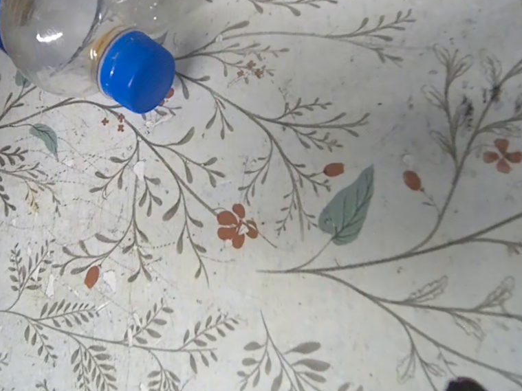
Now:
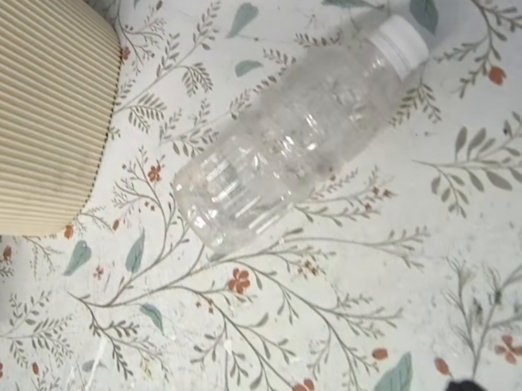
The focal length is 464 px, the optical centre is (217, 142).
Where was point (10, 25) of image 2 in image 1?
out of view
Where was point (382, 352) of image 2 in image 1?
[337, 168]
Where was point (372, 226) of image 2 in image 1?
[340, 13]
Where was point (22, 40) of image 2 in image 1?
out of view
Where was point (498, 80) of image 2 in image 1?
out of view
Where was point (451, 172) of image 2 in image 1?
out of view
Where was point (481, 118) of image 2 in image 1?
out of view
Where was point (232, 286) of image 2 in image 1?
hidden
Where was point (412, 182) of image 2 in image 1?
out of view
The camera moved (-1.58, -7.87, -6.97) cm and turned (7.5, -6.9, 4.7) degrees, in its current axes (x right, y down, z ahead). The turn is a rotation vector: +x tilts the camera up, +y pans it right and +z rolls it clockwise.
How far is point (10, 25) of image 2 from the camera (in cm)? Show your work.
In image 1: out of view, so can't triangulate
Depth ≈ 30.5 cm
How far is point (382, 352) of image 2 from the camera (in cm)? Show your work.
In image 1: (337, 168)
Lens distortion: small, but non-square pixels can throw off triangulation
Depth ≈ 25.5 cm
